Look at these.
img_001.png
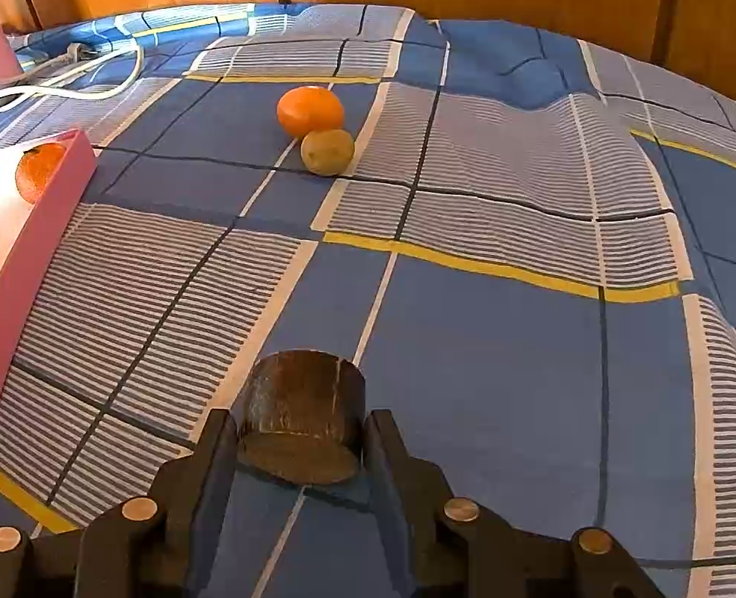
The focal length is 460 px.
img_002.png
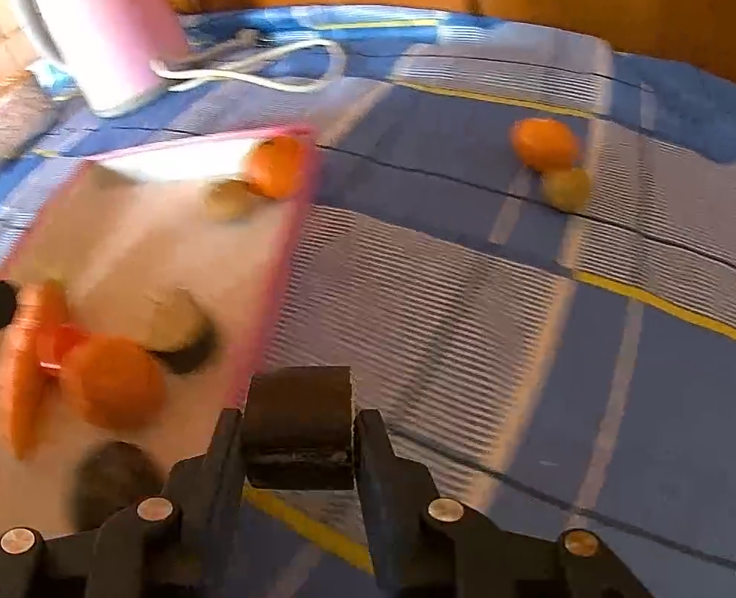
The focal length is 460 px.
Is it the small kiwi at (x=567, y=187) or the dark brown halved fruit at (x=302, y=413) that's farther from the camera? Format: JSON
{"answer": "small kiwi"}

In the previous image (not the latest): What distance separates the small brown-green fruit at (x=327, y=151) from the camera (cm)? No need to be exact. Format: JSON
{"answer_cm": 22}

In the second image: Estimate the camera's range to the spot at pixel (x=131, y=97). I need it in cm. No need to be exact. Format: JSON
{"answer_cm": 43}

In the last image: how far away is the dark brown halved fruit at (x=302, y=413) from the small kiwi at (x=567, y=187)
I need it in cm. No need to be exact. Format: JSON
{"answer_cm": 19}

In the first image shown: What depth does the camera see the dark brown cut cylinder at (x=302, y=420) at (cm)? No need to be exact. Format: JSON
{"answer_cm": 11}

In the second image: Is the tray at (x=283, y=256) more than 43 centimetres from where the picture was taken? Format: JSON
{"answer": false}

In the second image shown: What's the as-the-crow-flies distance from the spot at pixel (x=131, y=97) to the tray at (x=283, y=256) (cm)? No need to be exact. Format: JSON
{"answer_cm": 38}

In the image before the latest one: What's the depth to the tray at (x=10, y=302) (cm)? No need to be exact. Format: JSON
{"answer_cm": 16}

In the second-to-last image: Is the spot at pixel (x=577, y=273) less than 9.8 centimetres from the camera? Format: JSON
{"answer": false}

